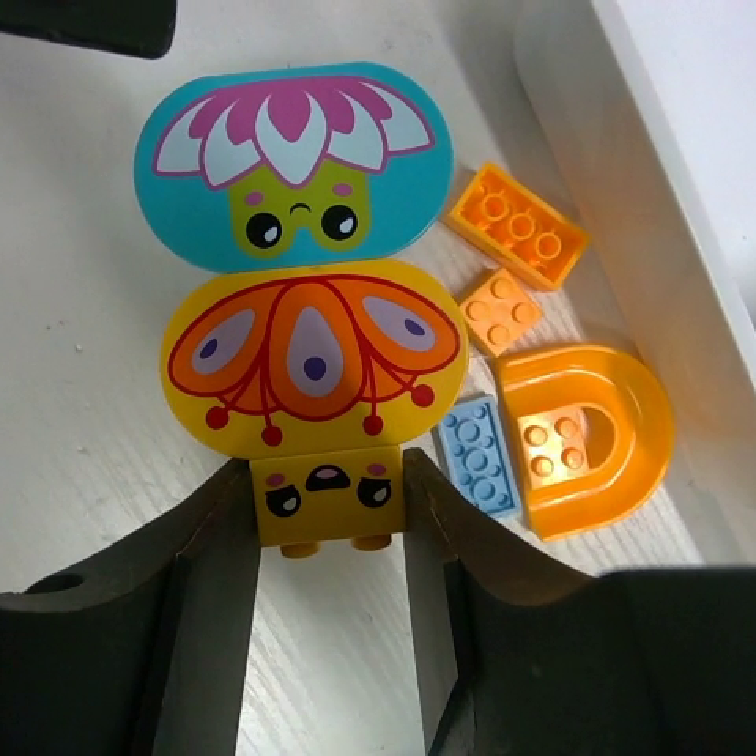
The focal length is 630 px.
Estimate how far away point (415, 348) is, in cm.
12.5
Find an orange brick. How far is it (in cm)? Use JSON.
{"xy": [498, 311], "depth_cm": 15.0}
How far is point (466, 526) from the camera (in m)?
0.10
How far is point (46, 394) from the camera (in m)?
0.15
